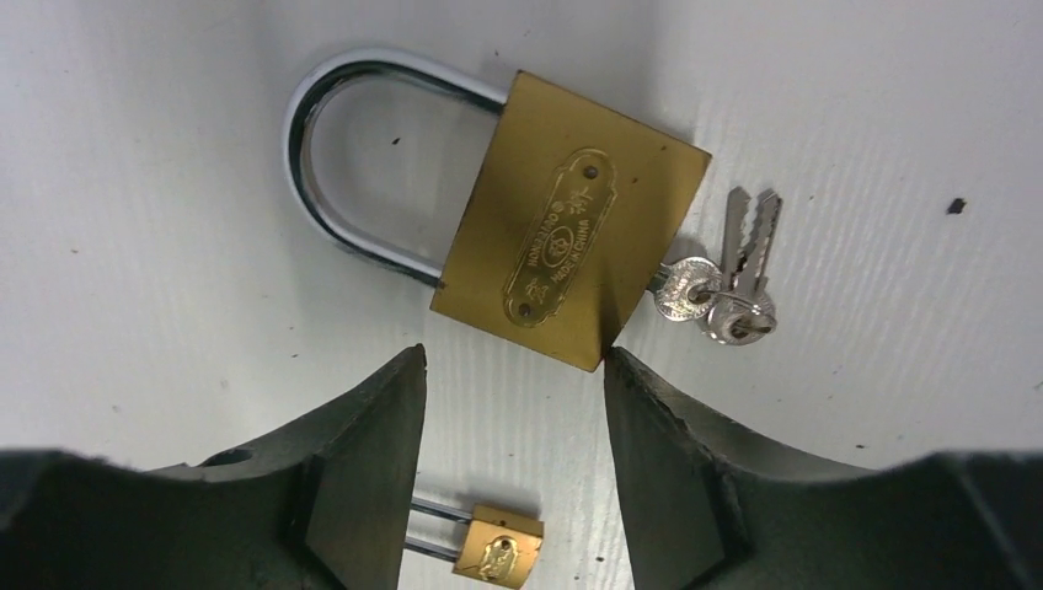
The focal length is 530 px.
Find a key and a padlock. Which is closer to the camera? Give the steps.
Key: pixel (741, 322), depth ~ 15.4 cm
Padlock: pixel (588, 181), depth ~ 12.6 cm
Compare the depths: 12.6 < 15.4
Closer to the camera: padlock
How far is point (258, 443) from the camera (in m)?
0.08
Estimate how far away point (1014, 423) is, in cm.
16.4
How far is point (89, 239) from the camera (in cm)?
15.6
